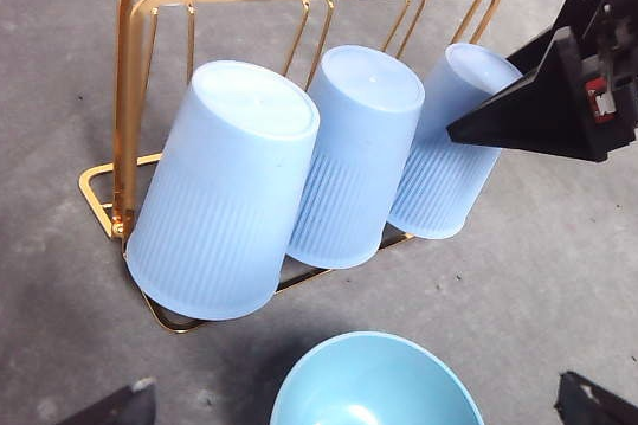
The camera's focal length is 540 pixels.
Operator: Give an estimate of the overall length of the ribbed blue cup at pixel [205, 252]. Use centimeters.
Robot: 12.6
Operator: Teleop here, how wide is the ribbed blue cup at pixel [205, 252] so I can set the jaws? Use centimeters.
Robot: 6.7
